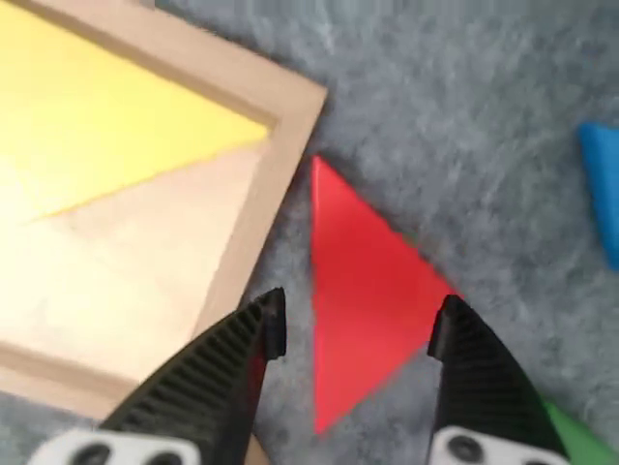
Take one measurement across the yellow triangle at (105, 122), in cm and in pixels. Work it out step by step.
Physical span: about 4.4 cm
Edge pixels: (64, 209), (134, 64)
Span in pixels = sqrt((134 - 64)^2 + (209 - 64)^2) = 161 px
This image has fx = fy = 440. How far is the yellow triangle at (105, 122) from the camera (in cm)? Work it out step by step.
Depth = focal length * physical span / span in pixels = 440 * 4.4 / 161 = 12.0 cm
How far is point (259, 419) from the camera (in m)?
0.156
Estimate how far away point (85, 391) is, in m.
0.138
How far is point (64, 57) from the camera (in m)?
0.112
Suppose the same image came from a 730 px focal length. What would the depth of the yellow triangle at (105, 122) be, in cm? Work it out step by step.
Depth = focal length * physical span / span in pixels = 730 * 4.4 / 161 = 20.0 cm
